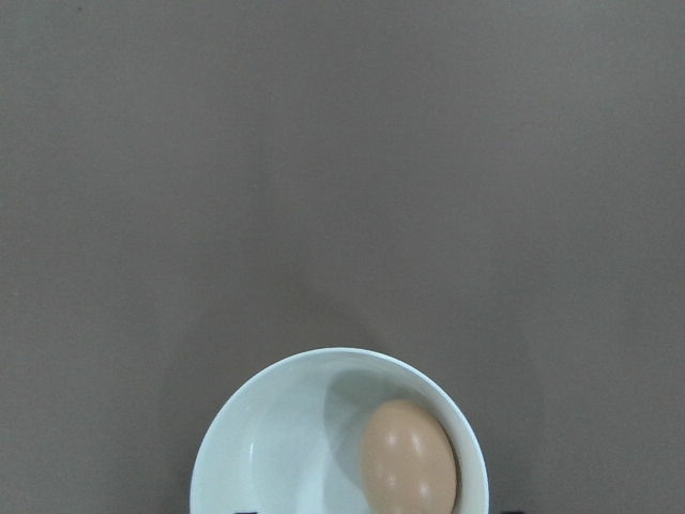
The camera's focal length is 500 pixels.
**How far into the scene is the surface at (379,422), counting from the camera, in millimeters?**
Roughly 220 millimeters.

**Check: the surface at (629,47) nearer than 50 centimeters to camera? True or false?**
True

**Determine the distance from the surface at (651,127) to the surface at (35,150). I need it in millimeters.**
approx 318 millimeters

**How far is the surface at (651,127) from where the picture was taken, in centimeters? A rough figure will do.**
That's 26 centimeters.

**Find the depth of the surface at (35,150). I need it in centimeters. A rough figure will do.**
Around 25 centimeters.

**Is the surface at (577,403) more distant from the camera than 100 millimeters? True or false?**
True

